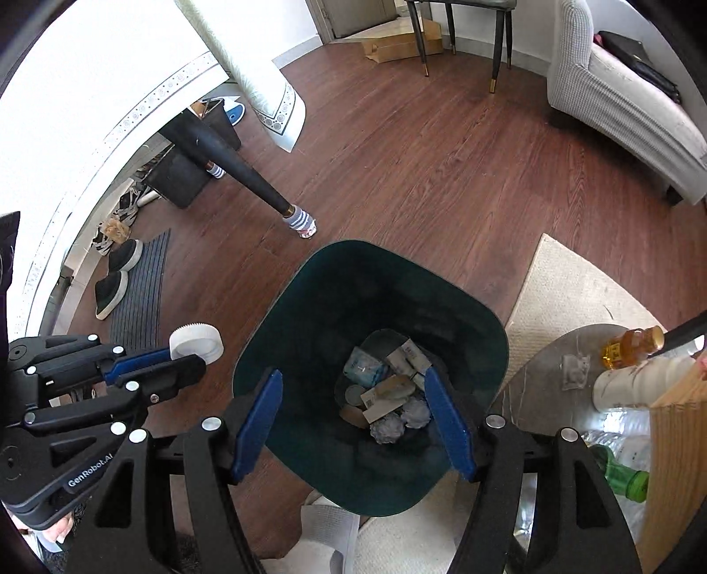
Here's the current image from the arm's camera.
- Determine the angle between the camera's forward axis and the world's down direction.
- 26°
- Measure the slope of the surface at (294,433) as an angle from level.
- 88°
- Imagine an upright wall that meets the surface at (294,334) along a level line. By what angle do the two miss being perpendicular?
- 89°
